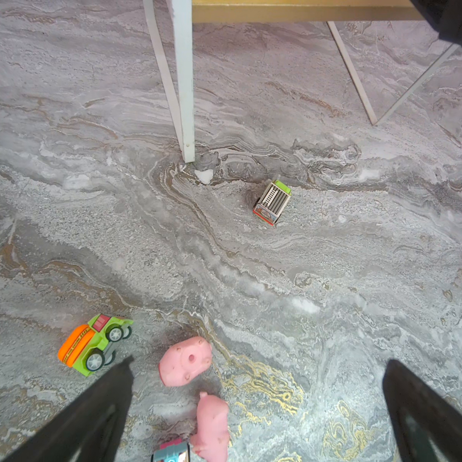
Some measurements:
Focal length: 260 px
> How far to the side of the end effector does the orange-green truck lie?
Looks like 13.1cm to the left.
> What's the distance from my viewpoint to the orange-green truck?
The depth is 21.0cm.
